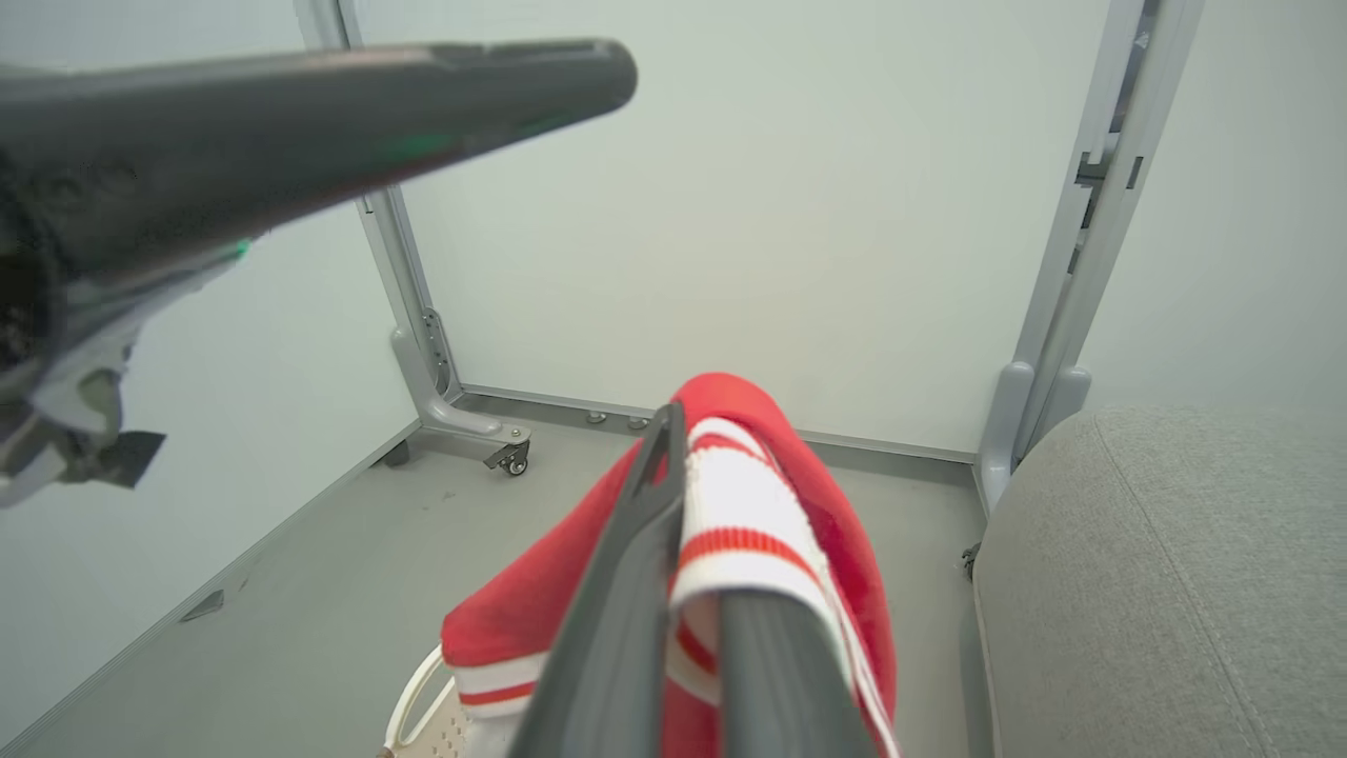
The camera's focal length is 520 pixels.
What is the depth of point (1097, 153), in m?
0.54
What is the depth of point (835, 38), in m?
0.56
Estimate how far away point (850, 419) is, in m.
0.77
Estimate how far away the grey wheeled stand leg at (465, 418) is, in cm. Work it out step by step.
Real span ≈ 25.7 cm
Edges: (400, 366), (526, 467)
Span in the image = √((526 - 400)² + (467 - 366)²) = 161 px
Distance = focal length × real span / span in the image = 520 × 25.7 / 161 = 83.0 cm
